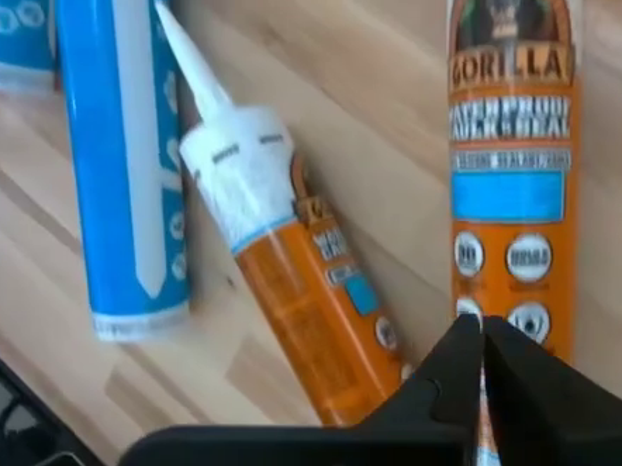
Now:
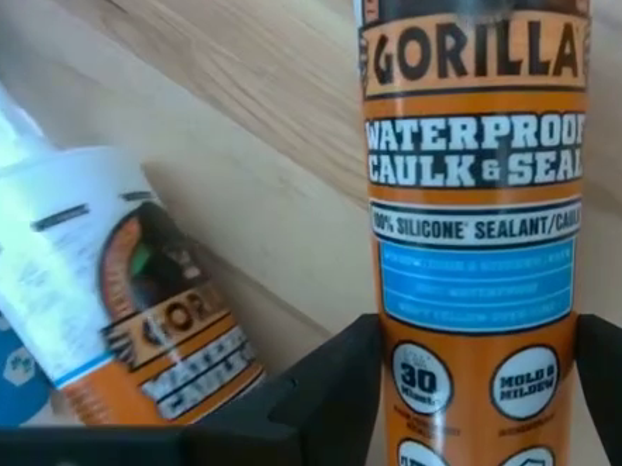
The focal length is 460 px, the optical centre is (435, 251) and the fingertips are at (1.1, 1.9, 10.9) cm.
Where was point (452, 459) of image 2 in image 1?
[482, 305]
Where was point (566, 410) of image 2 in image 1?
[563, 291]
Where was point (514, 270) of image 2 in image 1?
[525, 186]
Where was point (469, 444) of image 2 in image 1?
[491, 294]
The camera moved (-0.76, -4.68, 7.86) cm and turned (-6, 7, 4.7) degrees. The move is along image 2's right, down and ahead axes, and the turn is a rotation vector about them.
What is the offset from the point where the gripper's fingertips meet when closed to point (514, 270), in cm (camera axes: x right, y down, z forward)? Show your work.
In image 1: (525, 186)
Lens distortion: small
With the camera's turn undone = (525, 186) rotated by (6, -7, -4.7) degrees = (461, 132)
Disparity in y = 132 - 270 = -138 px
Pixels from centre = 132 - 251 = -119 px
Depth = (focal length * move down - pixels from centre * move ahead) / disparity = (460 * (-4.68) - (-119) * 7.86) / (-138) = (-2152.8 - (-935.34)) / (-138) = -1217.46 / (-138) = 8.8 cm
Right of the camera = (x - centre x) * depth / focal length = (514 - 435) * 8.8 / 460 = 1.5 cm
Down from the camera = (y - centre y) * depth / focal length = (270 - 251) * 8.8 / 460 = 0.4 cm
From the fingertips = (right, down, depth) - fingertips = (1.5, 0.4, 8.8) - (1.1, 1.9, 10.9) = (0.4, -1.5, -2.1) cm
Would closing now pinch that exact spot? no
